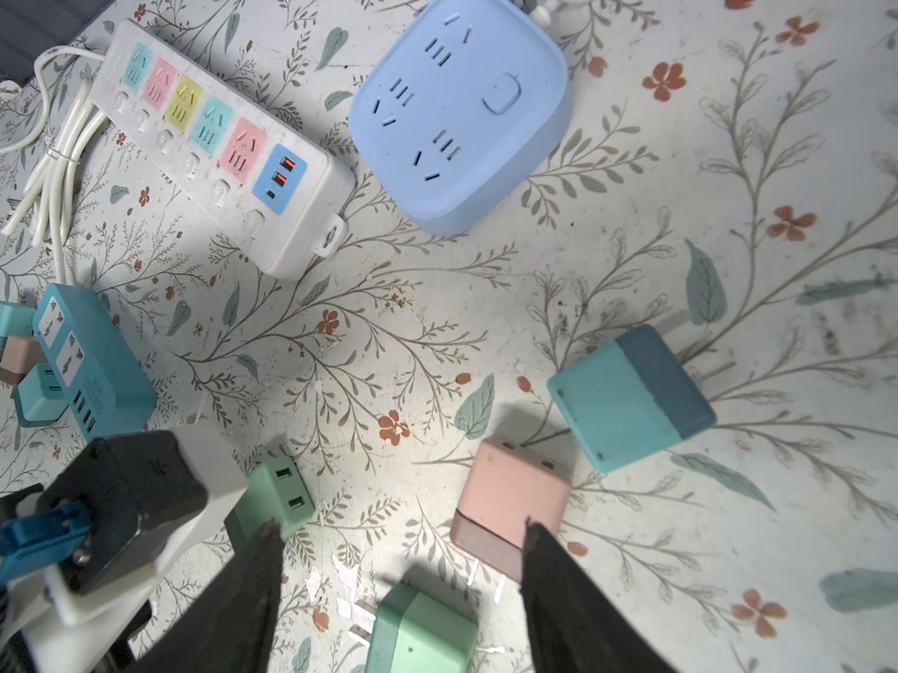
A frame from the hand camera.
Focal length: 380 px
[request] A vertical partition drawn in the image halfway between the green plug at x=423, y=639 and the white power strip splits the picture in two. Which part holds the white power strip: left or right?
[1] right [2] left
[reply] [2]
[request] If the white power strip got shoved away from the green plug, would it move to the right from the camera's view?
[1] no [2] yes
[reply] [1]
